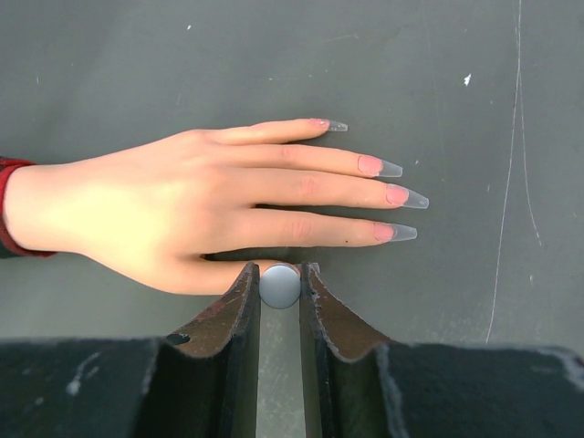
whether pixel x=443, y=240 is farther from the viewer than the round grey cap @ x=279, y=286
Yes or no?
Answer:
Yes.
From the round grey cap @ x=279, y=286, how far is pixel x=151, y=26?
Answer:
That's roughly 20.1 cm.
Checking: how far is pixel x=277, y=327 from my camera right now?
Answer:
It's roughly 18.6 cm from the lens.
